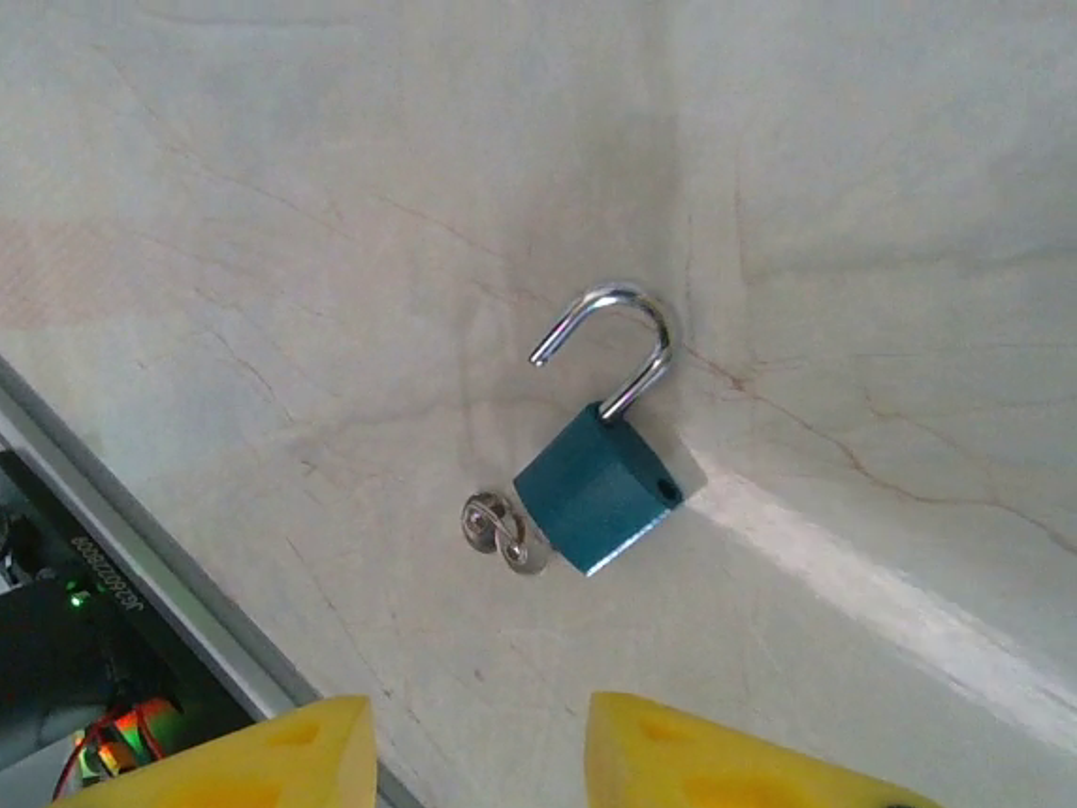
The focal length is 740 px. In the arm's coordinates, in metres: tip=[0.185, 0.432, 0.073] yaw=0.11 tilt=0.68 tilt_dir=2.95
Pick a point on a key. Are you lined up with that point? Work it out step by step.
Key: pixel (503, 530)
Going straight down, the gripper lands at: (678, 565)
Error right in the picture: about -0.039 m
Error up in the picture: about -0.002 m
Picture right, in the arm's axes = (cos(yaw), sin(yaw)) = (cos(0.11), sin(0.11)) = (0.994, 0.110)
Picture up, in the arm's axes = (-sin(yaw), cos(yaw)) = (-0.110, 0.994)
Move = error right * picture right + error up * picture up = -0.039 * (0.994, 0.110) + (-0.002) * (-0.110, 0.994) = (-0.039, -0.006) m
New position = tip + move = (0.185, 0.432) + (-0.039, -0.006) = (0.146, 0.426) m
Length of the move = sqrt((-0.039)^2 + (-0.006)^2) = 0.039 m
Lined up (within 0.02 m)? 0.039 >= 0.02, so no
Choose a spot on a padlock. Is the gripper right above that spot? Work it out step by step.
Padlock: pixel (597, 488)
Going straight down, the gripper lands at: (678, 565)
Error right in the picture: about -0.011 m
Error up in the picture: about 0.016 m
Picture right, in the arm's axes = (cos(yaw), sin(yaw)) = (cos(0.11), sin(0.11)) = (0.994, 0.110)
Picture up, in the arm's axes = (-sin(yaw), cos(yaw)) = (-0.110, 0.994)
Move = error right * picture right + error up * picture up = -0.011 * (0.994, 0.110) + 0.016 * (-0.110, 0.994) = (-0.013, 0.015) m
New position = tip + move = (0.185, 0.432) + (-0.013, 0.015) = (0.172, 0.447) m
Length of the move = sqrt((-0.013)^2 + 0.015^2) = 0.01985 m
Lined up (within 0.02 m)? 0.01985 < 0.02, so yes
